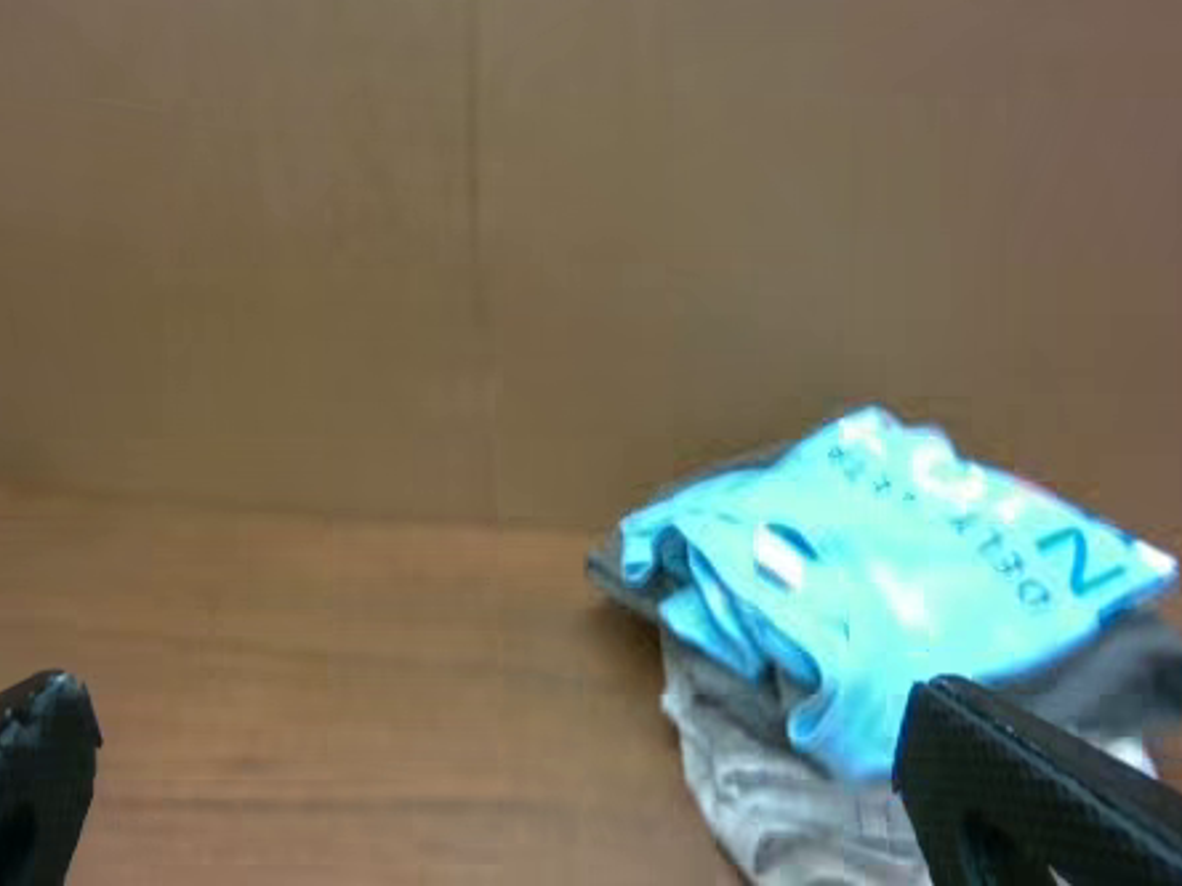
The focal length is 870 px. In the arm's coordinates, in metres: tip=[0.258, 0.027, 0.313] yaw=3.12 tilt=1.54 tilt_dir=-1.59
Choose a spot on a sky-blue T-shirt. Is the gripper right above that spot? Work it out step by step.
Sky-blue T-shirt: pixel (882, 576)
Going straight down, the gripper lands: below the picture
Offset right in the picture ~ 0.183 m
Offset up in the picture ~ 0.275 m
Picture right, in the arm's axes = (cos(yaw), sin(yaw)) = (cos(3.12), sin(3.12)) = (-1.000, 0.022)
Picture up, in the arm's axes = (-sin(yaw), cos(yaw)) = (-0.022, -1.000)
Move = offset right * picture right + offset up * picture up = 0.183 * (-1.000, 0.022) + 0.275 * (-0.022, -1.000) = (-0.189, -0.271) m
Target = tip + move = (0.258, 0.027) + (-0.189, -0.271) = (0.069, -0.244) m
Distance to move = sqrt((-0.189)**2 + (-0.271)**2) = 0.330 m
Lined up (within 0.02 m)? 0.330 >= 0.02, so no
